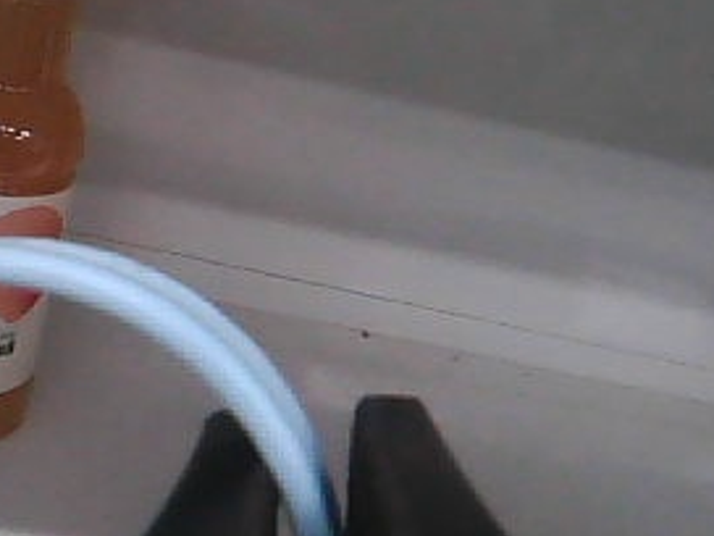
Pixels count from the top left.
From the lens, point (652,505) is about 61.4cm away.
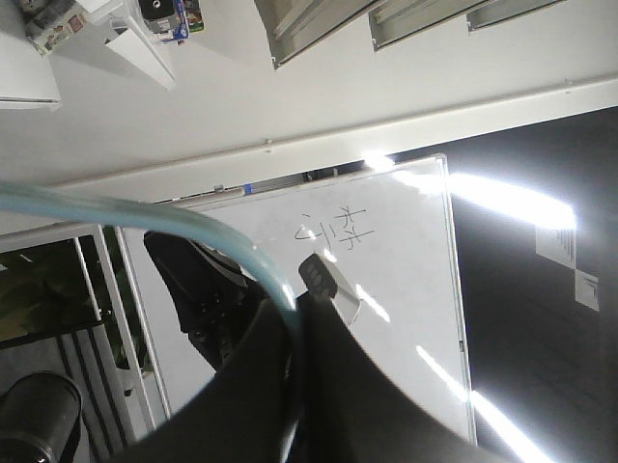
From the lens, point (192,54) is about 142.8cm away.
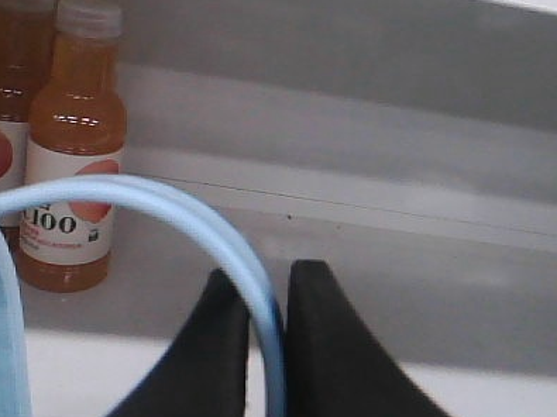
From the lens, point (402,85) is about 64.1cm away.
